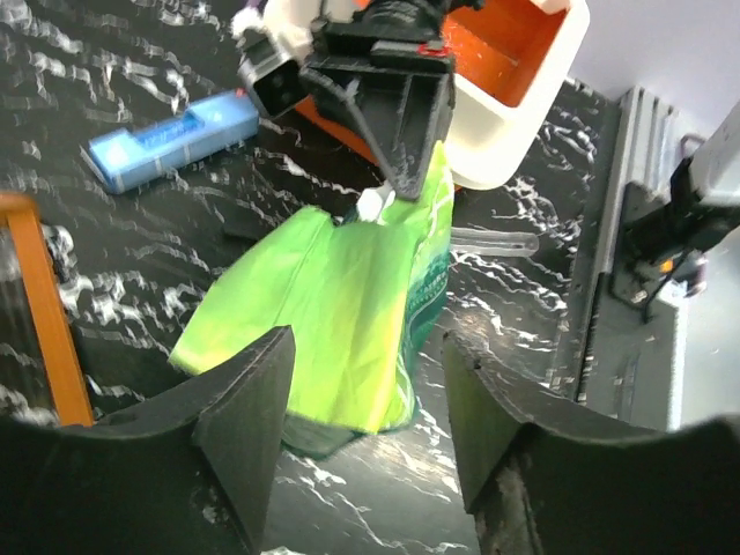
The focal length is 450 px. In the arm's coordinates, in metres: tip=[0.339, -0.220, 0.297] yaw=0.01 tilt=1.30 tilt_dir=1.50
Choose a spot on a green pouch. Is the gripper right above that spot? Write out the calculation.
Green pouch: pixel (359, 288)
Going straight down, the gripper lands at: (326, 385)
Offset right in the picture ≈ 0.017 m
Offset up in the picture ≈ 0.055 m
Picture right, in the arm's axes = (cos(yaw), sin(yaw)) = (cos(0.01), sin(0.01)) = (1.000, 0.010)
Picture up, in the arm's axes = (-sin(yaw), cos(yaw)) = (-0.010, 1.000)
Move = offset right × picture right + offset up × picture up = 0.017 × (1.000, 0.010) + 0.055 × (-0.010, 1.000) = (0.016, 0.055) m
Target = tip + move = (0.339, -0.220) + (0.016, 0.055) = (0.355, -0.165) m
Length of the move = √(0.016² + 0.055²) = 0.057 m
Lined up (within 0.02 m)? 0.057 ≥ 0.02, so no
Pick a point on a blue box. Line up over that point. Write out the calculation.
Blue box: pixel (127, 158)
Going straight down, the gripper lands at: (326, 385)
Offset right in the picture ≈ -0.169 m
Offset up in the picture ≈ 0.228 m
Picture right, in the arm's axes = (cos(yaw), sin(yaw)) = (cos(0.01), sin(0.01)) = (1.000, 0.010)
Picture up, in the arm's axes = (-sin(yaw), cos(yaw)) = (-0.010, 1.000)
Move = offset right × picture right + offset up × picture up = -0.169 × (1.000, 0.010) + 0.228 × (-0.010, 1.000) = (-0.171, 0.226) m
Target = tip + move = (0.339, -0.220) + (-0.171, 0.226) = (0.168, 0.006) m
Length of the move = √((-0.171)² + 0.226²) = 0.283 m
Lined up before moving (within 0.02 m)? 0.283 ≥ 0.02, so no
